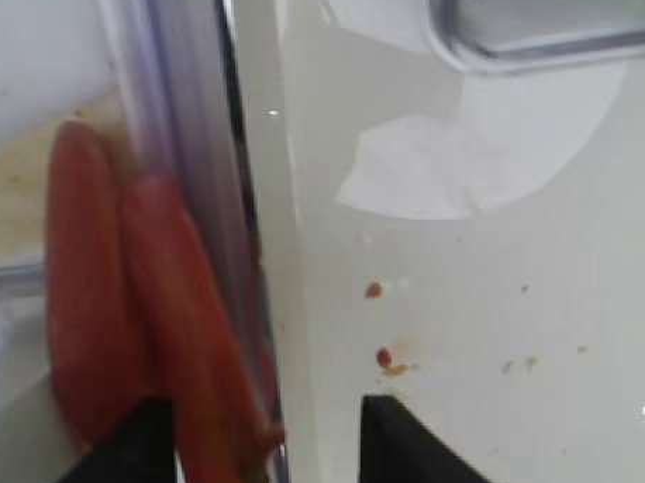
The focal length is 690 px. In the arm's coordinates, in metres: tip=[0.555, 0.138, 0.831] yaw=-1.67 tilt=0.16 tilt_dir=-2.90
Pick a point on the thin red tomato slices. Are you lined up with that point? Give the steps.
Thin red tomato slices: at (209, 392)
Spot straight below the gripper: (269, 447)
Error right in the image ≈ -0.011 m
Error up in the image ≈ 0.015 m
Image right, in the arm's axes = (cos(yaw), sin(yaw)) = (cos(-1.67), sin(-1.67)) = (-0.099, -0.995)
Image up, in the arm's axes = (-sin(yaw), cos(yaw)) = (0.995, -0.099)
Move = error right * image right + error up * image up = -0.011 * (-0.099, -0.995) + 0.015 * (0.995, -0.099) = (0.016, 0.009) m
Goal = tip + move = (0.555, 0.138) + (0.016, 0.009) = (0.571, 0.147) m
Length of the move = sqrt(0.016^2 + 0.009^2) = 0.018 m
Lined up (within 0.02 m)? 0.018 < 0.02, so yes
